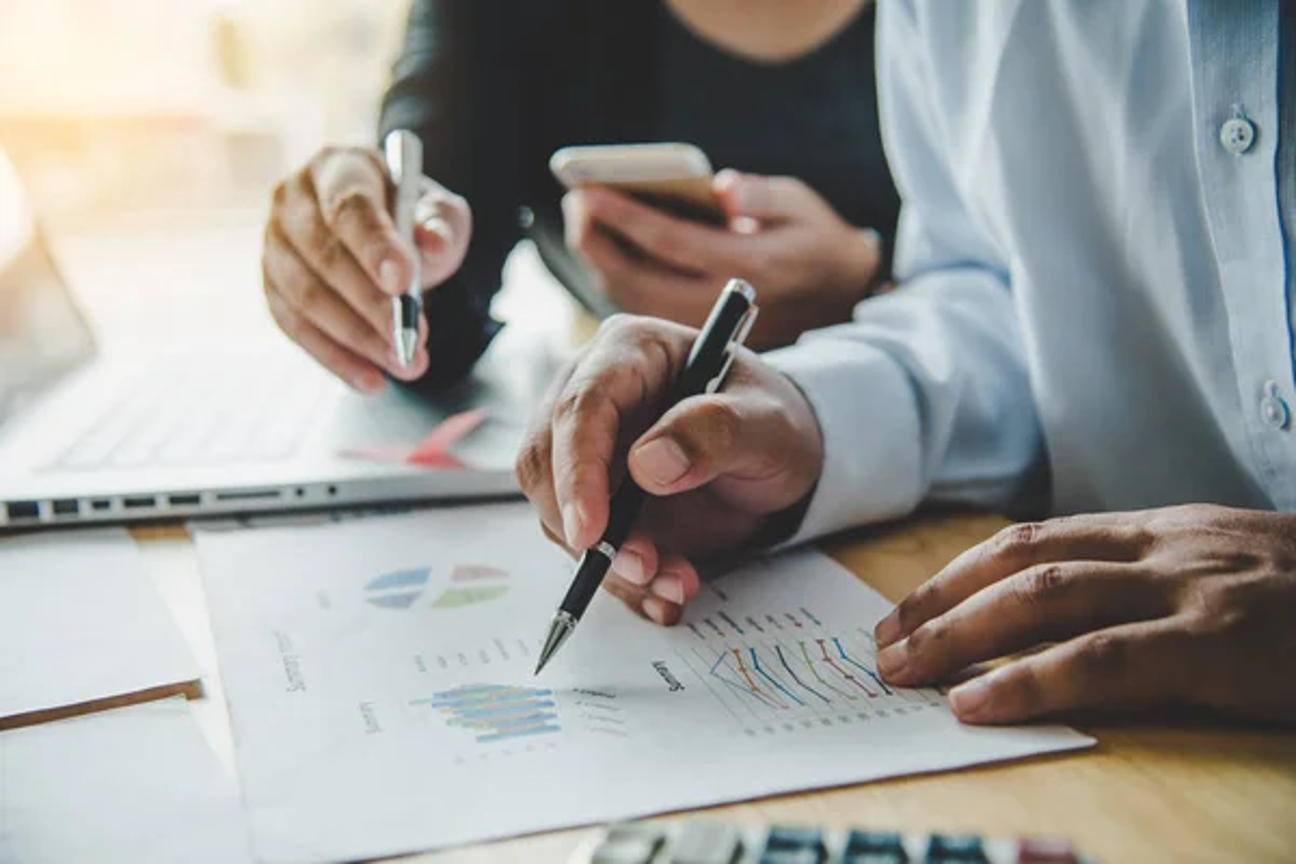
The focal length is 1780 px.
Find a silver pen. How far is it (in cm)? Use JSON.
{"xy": [405, 223], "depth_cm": 74.4}
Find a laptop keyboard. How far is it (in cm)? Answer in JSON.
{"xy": [201, 417], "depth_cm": 74.6}
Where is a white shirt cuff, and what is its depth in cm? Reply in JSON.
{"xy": [856, 433], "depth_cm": 64.8}
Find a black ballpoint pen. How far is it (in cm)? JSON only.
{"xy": [631, 495], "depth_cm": 58.5}
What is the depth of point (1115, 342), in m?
0.68
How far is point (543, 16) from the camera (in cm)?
100.8
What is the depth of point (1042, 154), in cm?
67.9
